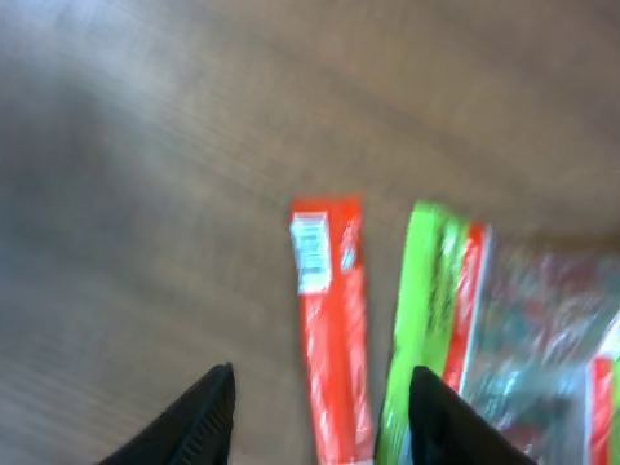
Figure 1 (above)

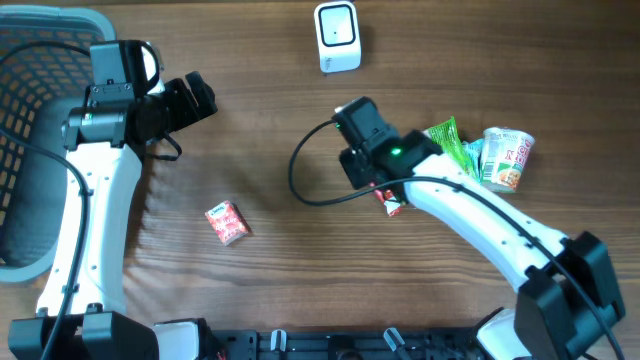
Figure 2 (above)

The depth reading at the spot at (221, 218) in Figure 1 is 0.198 m.
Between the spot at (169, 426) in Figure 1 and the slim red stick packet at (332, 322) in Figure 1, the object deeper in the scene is the slim red stick packet at (332, 322) in Figure 1.
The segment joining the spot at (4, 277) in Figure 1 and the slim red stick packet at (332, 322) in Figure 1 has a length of 0.150 m.
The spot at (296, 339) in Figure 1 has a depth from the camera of 0.202 m.
